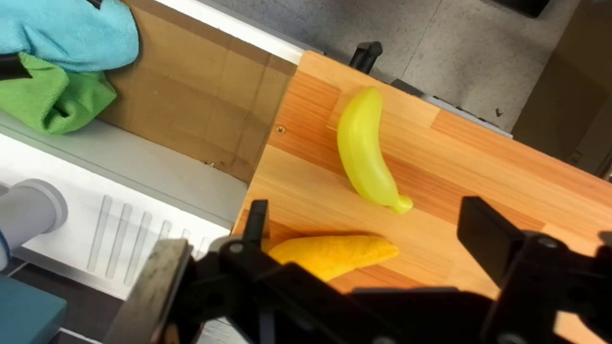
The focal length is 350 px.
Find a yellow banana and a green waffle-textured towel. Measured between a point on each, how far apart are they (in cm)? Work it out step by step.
Yellow banana: at (368, 173), depth ≈ 25.1 cm
Green waffle-textured towel: at (56, 101), depth ≈ 30.3 cm
Difference in the image plane ≈ 26.8 cm
Depth difference = 30.3 − 25.1 = 5.2 cm
Straight-line distance = √(difference in the image plane² + depth difference²) = √(26.8² + 5.2²) = 27.3 cm
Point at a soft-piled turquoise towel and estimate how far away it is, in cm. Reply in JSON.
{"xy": [81, 36], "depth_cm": 31.2}
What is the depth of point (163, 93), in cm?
35.9
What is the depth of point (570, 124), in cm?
61.1
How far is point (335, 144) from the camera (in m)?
0.274
